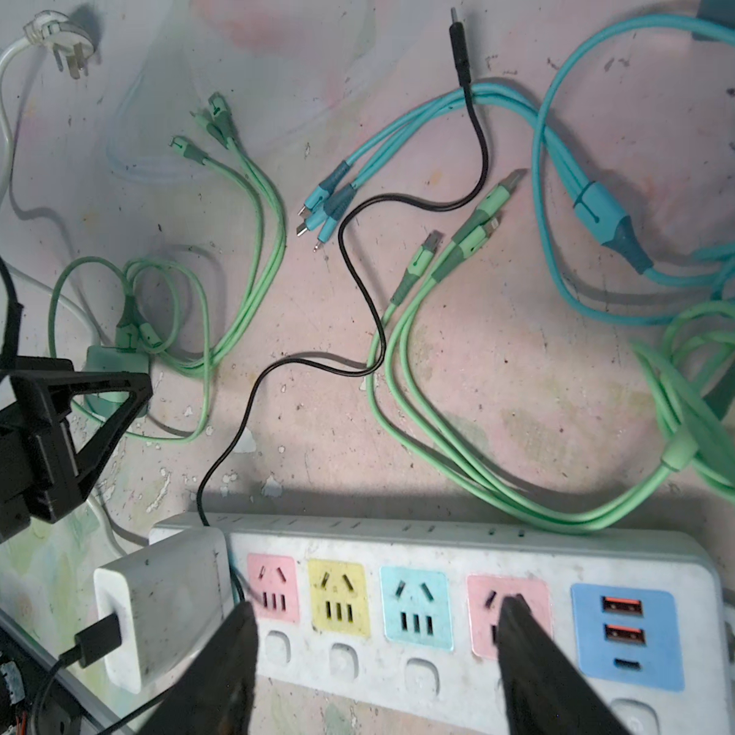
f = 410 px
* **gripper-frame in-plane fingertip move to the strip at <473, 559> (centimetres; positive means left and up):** -4.6, -5.8
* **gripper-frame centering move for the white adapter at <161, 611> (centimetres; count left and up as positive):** 10.0, -9.5
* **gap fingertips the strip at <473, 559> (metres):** 0.100
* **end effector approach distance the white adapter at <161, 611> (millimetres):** 72
